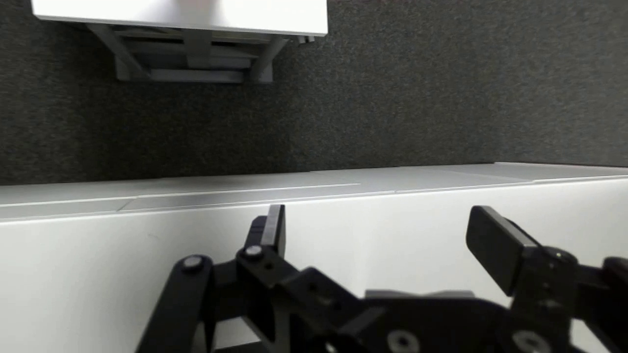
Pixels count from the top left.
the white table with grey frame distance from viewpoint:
98.9 centimetres
